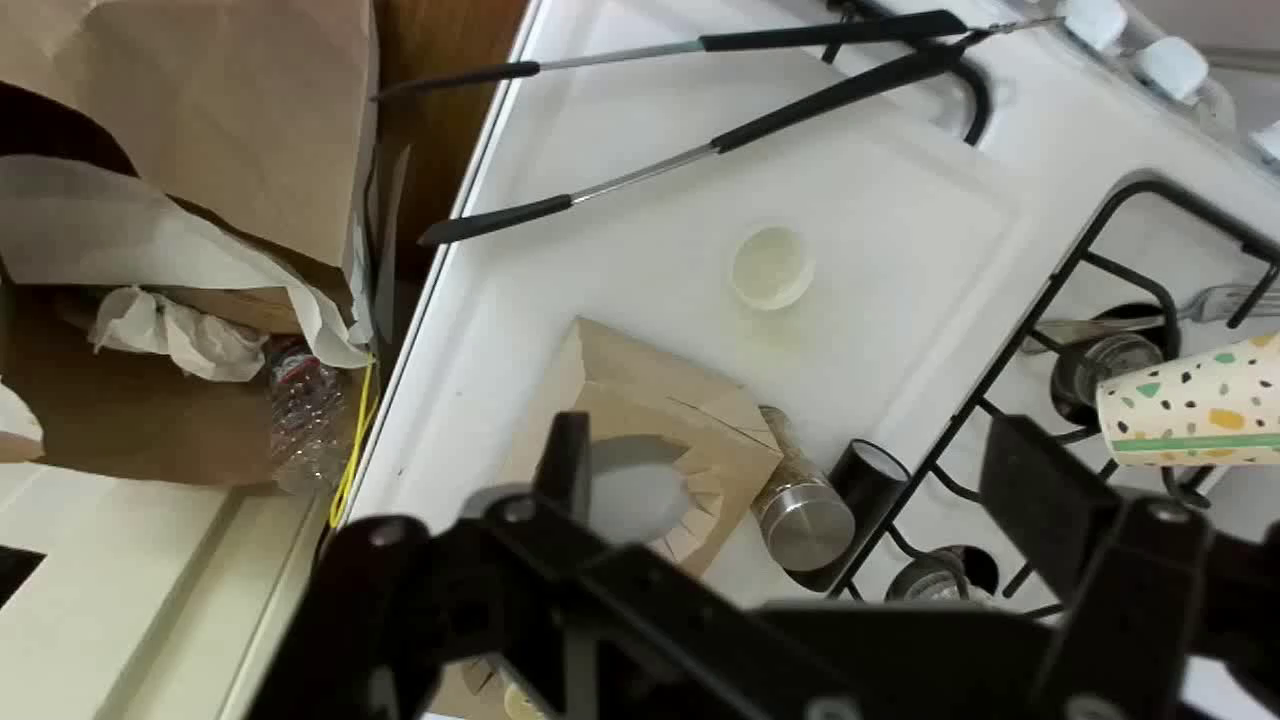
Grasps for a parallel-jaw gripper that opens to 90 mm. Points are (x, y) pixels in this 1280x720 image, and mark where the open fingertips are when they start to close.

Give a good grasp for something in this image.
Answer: [[762, 328], [774, 233]]

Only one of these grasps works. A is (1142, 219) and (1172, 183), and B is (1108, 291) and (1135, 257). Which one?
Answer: B

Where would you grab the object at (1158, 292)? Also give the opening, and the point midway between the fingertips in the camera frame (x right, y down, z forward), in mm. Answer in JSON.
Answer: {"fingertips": [[1101, 300], [1147, 252]], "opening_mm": 39, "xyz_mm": [307, -55, 472]}

